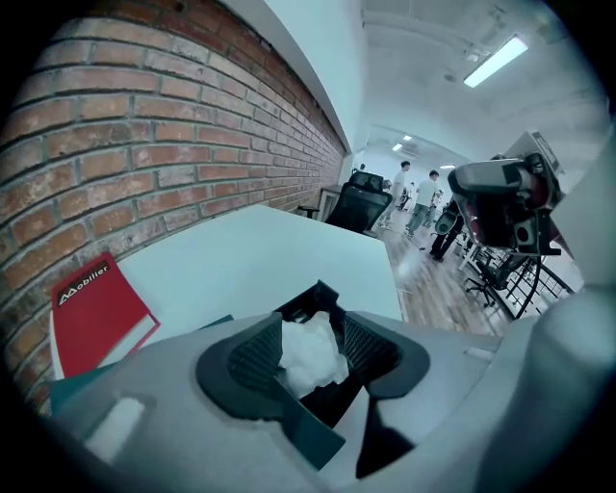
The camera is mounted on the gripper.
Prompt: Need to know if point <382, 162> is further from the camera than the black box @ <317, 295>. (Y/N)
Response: Y

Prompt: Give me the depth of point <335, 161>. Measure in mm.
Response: I'd estimate 2017 mm.

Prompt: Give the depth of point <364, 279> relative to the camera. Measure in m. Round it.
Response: Depth: 0.33 m.

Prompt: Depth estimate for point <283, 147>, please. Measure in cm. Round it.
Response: Around 72 cm.

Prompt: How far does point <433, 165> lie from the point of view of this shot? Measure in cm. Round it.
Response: About 387 cm from the camera.

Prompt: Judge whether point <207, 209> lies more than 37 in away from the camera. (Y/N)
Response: N

